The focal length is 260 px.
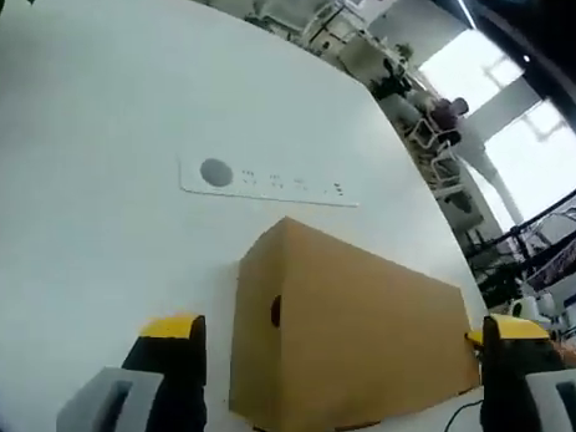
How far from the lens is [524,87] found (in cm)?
307.8

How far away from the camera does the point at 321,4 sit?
65.94 inches

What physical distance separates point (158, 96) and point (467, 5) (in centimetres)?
606.6

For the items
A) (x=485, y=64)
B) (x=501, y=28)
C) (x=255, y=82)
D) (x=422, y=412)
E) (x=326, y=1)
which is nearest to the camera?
(x=422, y=412)

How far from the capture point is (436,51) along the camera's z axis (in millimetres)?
4125

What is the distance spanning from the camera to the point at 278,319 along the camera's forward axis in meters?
0.156

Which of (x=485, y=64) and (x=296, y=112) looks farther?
(x=485, y=64)

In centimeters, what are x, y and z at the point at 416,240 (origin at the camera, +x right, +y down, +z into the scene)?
(26.9, 5.5, 50.9)

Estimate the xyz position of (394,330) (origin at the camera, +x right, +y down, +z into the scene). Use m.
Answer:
(0.089, 0.101, 0.200)

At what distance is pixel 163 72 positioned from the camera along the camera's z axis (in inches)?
12.94

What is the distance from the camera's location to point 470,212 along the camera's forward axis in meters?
2.112

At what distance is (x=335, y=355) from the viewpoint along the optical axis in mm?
157

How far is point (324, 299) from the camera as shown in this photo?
0.179 metres

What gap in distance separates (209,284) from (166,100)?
9.77 inches

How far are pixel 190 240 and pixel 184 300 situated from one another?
5.9cm

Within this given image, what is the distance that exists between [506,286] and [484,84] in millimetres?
5298

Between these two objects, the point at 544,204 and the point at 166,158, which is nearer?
the point at 166,158

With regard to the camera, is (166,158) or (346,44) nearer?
(166,158)

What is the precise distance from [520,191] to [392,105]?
114.65 inches

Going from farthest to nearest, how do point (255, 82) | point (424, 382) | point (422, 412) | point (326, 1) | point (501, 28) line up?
point (501, 28)
point (326, 1)
point (255, 82)
point (422, 412)
point (424, 382)

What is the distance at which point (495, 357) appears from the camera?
62 millimetres

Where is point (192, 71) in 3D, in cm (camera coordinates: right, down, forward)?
(-16.9, -23.1, 36.9)

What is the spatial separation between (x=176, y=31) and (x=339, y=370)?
1.927 ft
